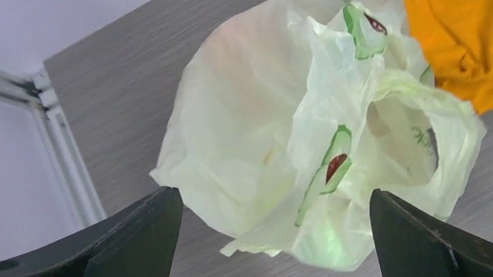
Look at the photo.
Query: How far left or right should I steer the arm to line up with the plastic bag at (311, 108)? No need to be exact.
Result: right: 2 cm
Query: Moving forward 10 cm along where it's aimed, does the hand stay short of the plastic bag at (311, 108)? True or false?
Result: false
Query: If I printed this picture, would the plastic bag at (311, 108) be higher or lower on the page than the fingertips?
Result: higher
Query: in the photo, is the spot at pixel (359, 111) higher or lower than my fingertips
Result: higher
